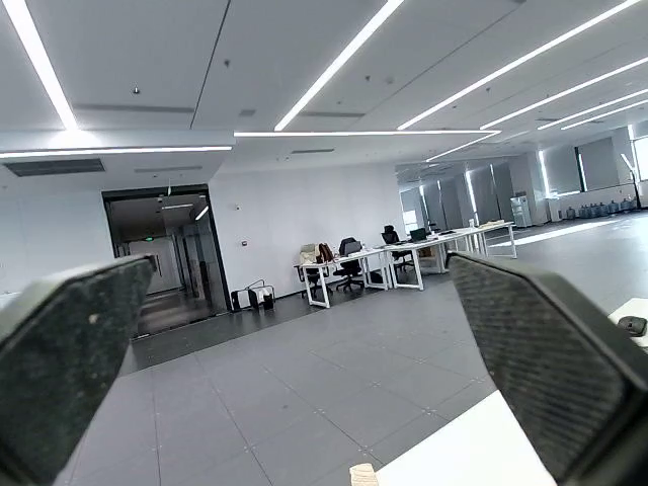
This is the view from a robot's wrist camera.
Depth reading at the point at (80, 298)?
Approx. 63mm.
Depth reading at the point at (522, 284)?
Approx. 62mm.
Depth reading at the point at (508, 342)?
Approx. 69mm.
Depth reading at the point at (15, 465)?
Approx. 45mm.
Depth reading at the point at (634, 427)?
Approx. 44mm.
